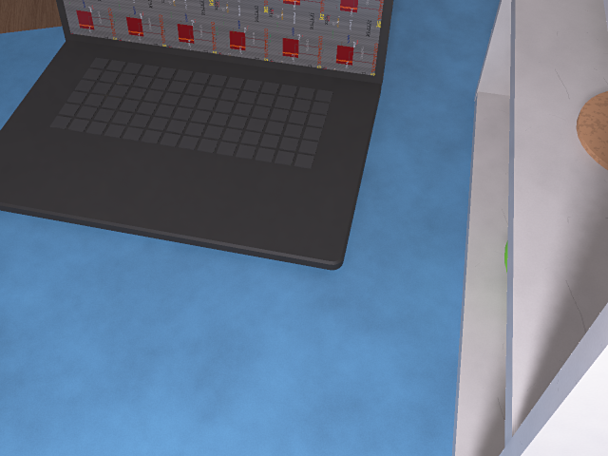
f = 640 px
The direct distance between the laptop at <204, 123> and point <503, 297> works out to 33 cm.
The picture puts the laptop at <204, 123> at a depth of 64 cm.
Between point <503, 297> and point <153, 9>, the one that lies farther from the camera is point <153, 9>.
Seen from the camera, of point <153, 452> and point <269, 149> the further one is point <269, 149>.
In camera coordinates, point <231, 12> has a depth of 66 cm.
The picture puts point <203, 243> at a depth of 55 cm.
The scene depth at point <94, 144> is 62 cm.
